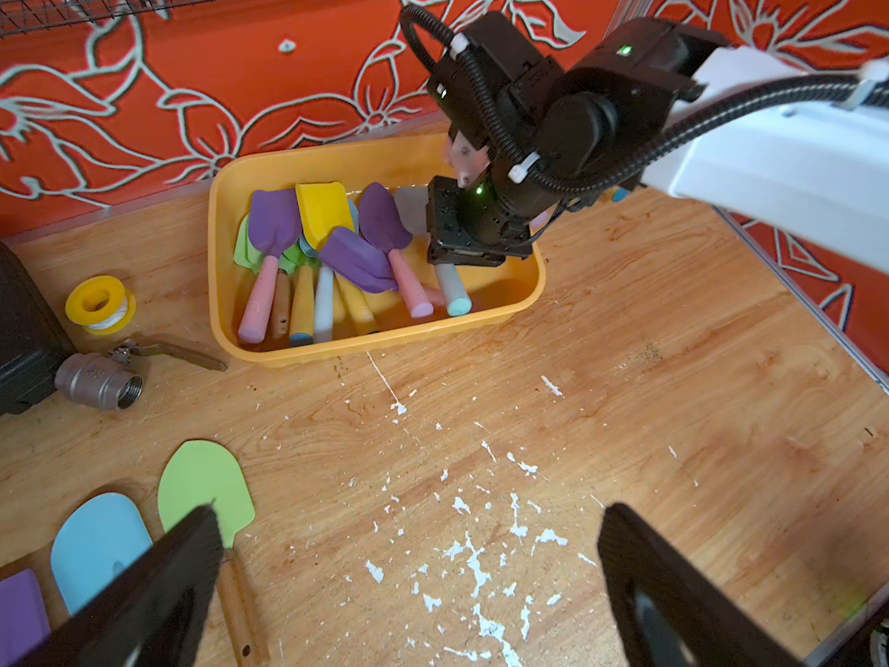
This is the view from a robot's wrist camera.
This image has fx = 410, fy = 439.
How much reach is still needed along the approach axis to get level with the green shovel?
(A) 1.879 metres
(B) 0.207 metres
(C) 0.901 metres
(D) 0.432 metres
(B) 0.207 metres
From the jaws, how far left or right is the green shovel?
(A) 0.195 metres left
(B) 0.195 metres right
(A) 0.195 metres left
